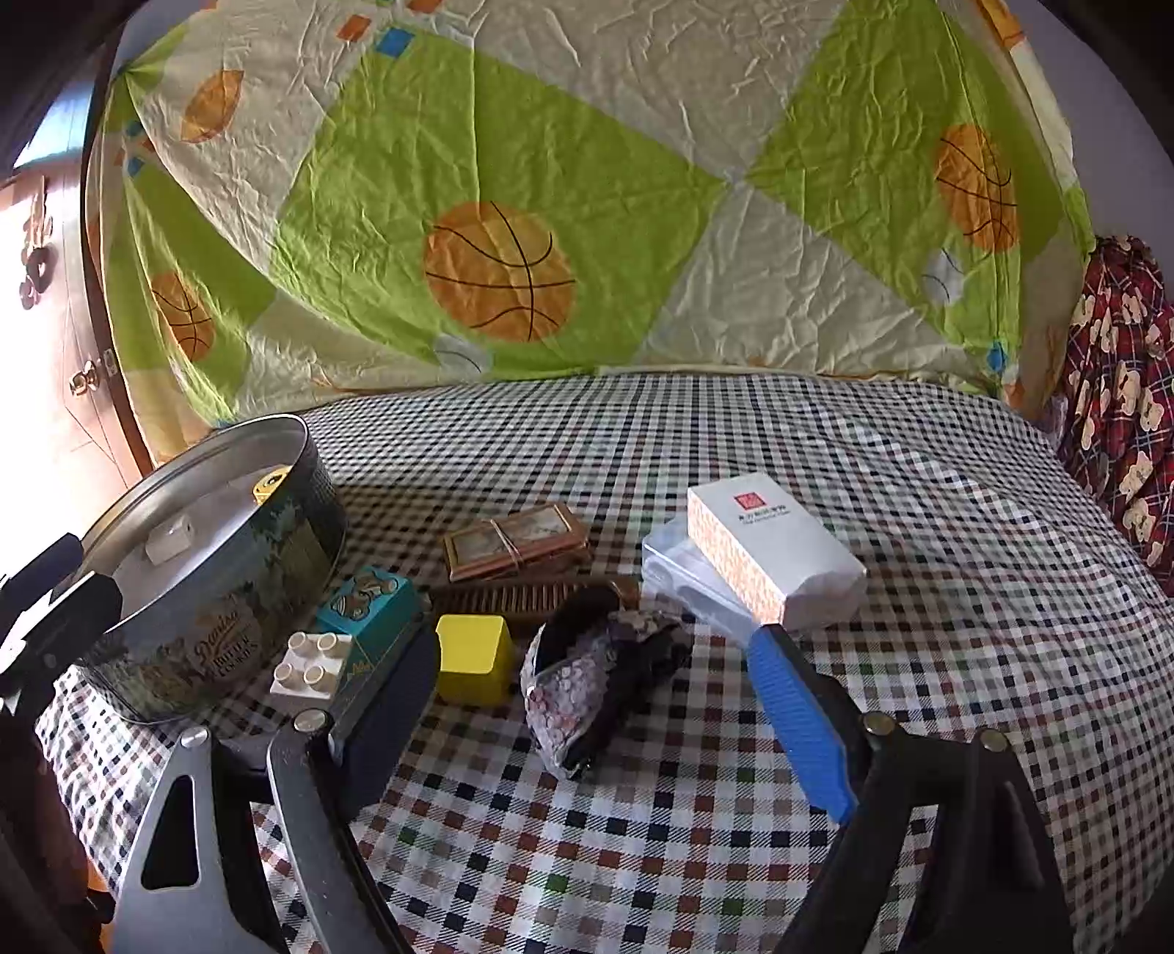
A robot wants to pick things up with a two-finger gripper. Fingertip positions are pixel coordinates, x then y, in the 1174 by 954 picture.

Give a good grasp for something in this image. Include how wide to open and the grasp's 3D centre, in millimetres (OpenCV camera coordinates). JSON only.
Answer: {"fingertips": [[536, 622], [679, 765]], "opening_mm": 88, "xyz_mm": [2, 68, 160]}

